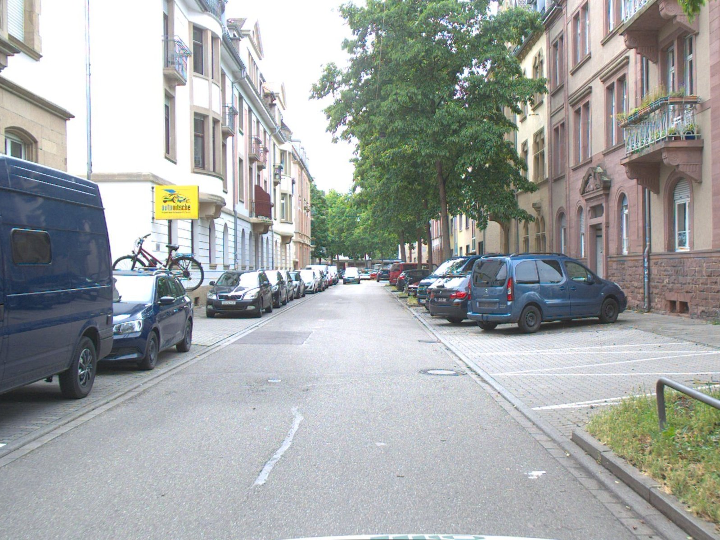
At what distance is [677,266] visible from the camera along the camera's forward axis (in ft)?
63.6

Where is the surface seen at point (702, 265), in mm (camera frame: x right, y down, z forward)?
(8590, -101, 17911)

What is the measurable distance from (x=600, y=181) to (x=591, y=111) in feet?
10.2

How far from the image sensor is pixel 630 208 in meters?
22.4

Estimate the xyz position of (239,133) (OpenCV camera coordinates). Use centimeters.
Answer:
(-641, -691, 3881)

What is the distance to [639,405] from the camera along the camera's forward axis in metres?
7.14

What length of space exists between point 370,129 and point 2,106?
64.5ft

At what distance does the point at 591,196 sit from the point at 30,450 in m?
22.4

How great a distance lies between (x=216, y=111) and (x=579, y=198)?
14.7 meters

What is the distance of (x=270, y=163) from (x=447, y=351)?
38946 millimetres

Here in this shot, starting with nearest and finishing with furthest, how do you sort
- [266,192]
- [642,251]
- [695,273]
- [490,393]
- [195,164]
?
[490,393], [695,273], [642,251], [195,164], [266,192]

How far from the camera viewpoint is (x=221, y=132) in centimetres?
3029

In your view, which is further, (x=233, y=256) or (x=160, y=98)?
(x=233, y=256)

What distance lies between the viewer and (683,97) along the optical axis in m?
19.3

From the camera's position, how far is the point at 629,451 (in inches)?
222

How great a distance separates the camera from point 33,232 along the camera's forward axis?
292 inches

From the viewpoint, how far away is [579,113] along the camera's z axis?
28.2m

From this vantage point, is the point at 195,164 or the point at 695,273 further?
the point at 195,164

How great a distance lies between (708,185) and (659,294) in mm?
4038

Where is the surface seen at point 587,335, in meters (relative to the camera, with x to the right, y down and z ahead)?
(5.14, 1.40, 16.23)

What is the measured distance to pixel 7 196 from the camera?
6988 millimetres

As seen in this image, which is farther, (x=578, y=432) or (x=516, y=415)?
(x=516, y=415)

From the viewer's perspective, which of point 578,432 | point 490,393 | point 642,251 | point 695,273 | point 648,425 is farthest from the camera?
point 642,251
